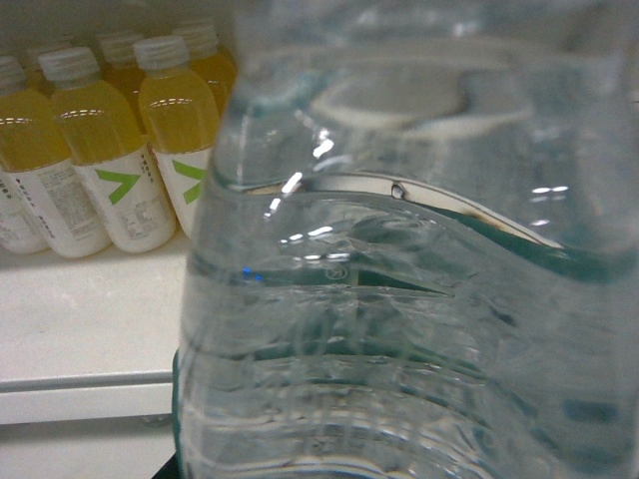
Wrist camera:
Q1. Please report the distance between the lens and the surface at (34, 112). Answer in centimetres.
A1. 33.1 centimetres

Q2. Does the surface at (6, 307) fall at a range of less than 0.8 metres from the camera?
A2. yes

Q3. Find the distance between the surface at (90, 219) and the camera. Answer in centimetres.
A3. 38.5 centimetres

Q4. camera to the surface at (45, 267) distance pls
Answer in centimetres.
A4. 40.1 centimetres

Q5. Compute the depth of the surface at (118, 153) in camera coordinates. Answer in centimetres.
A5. 34.2 centimetres

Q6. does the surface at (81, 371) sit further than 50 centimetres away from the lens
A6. no

